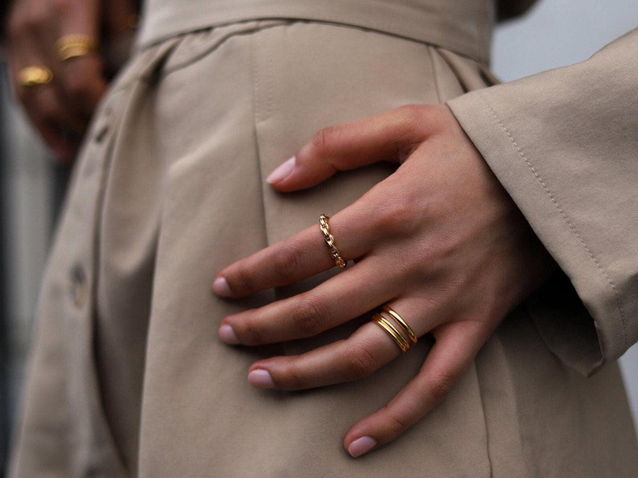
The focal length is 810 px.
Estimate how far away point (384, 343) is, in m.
0.287
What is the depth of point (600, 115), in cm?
29.0
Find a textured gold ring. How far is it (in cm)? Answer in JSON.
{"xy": [330, 242], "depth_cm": 29.1}
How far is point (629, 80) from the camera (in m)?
0.288
